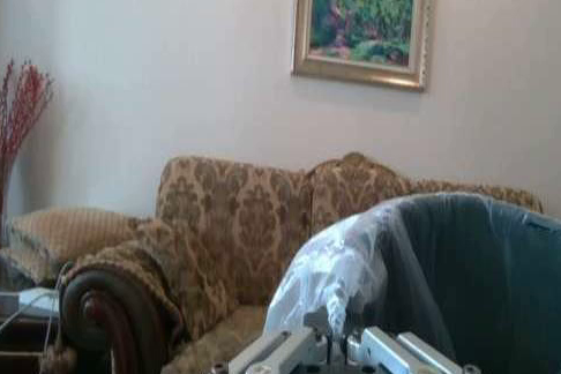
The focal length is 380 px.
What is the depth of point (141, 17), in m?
2.083
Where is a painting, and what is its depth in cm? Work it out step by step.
Pixel: (363, 8)
Opposite edges: (297, 0), (430, 10)
Apparent size = sqrt((430 - 297)**2 + (10 - 0)**2) = 133 px
Real size ~ 79.9 cm
Depth = focal length * real size / apparent size = 380 * 79.9 / 133 = 228.3 cm
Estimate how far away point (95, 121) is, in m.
2.055
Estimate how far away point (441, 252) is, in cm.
26.8
